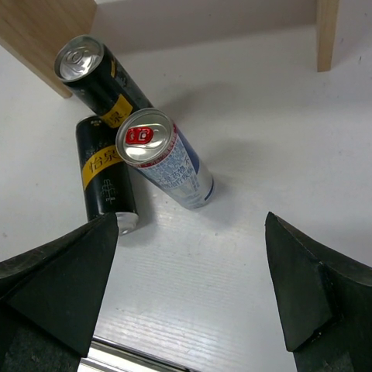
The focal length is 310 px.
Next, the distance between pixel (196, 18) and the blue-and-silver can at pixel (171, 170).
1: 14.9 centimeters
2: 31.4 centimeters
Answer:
2
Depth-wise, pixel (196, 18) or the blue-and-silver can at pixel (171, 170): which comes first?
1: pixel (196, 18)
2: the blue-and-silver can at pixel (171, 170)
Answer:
2
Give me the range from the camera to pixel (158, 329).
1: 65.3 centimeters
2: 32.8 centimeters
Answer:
2
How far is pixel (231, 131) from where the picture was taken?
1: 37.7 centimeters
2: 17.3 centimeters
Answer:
1
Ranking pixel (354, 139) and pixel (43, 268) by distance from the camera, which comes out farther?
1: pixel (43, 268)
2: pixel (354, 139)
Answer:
2
